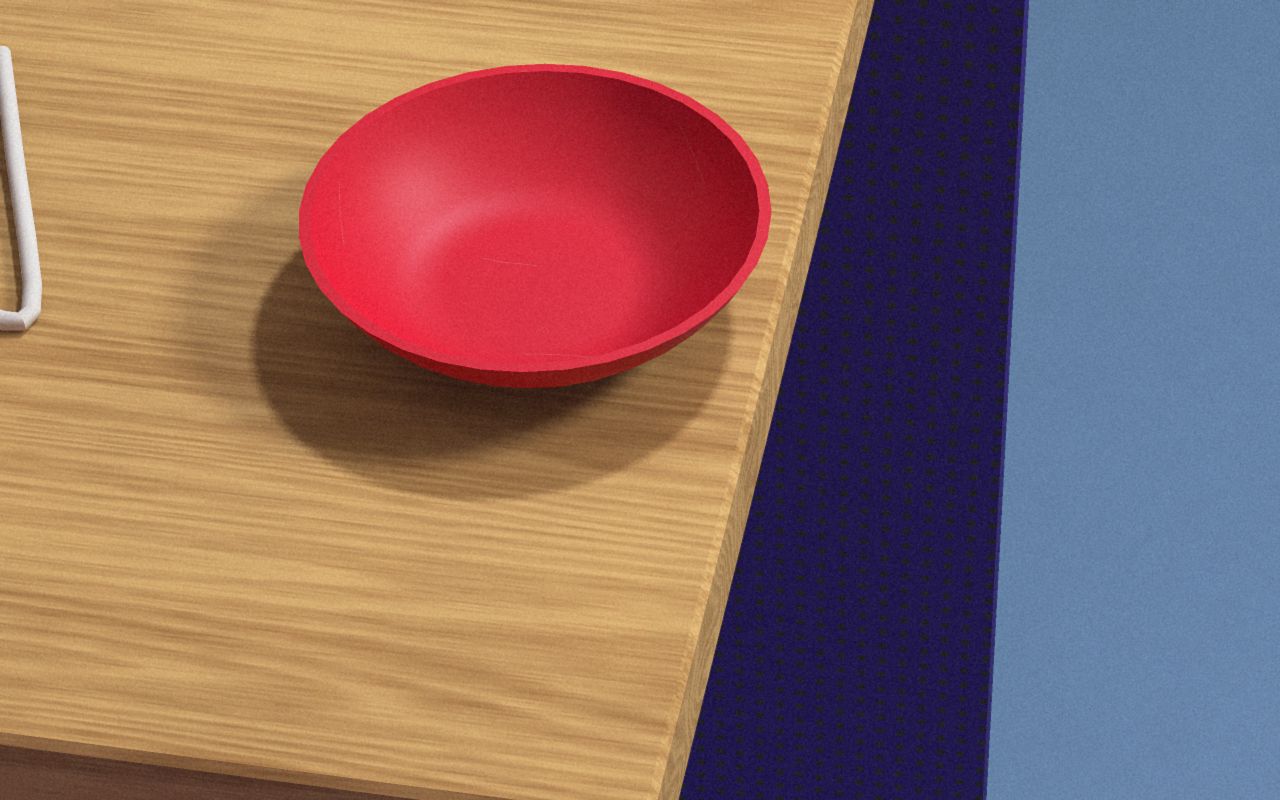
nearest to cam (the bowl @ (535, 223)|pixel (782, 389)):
The bowl @ (535, 223)
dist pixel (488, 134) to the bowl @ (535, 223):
2.7 cm
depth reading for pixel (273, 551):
96.4 cm
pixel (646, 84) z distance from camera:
104.4 cm
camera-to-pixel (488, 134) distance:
105.1 cm
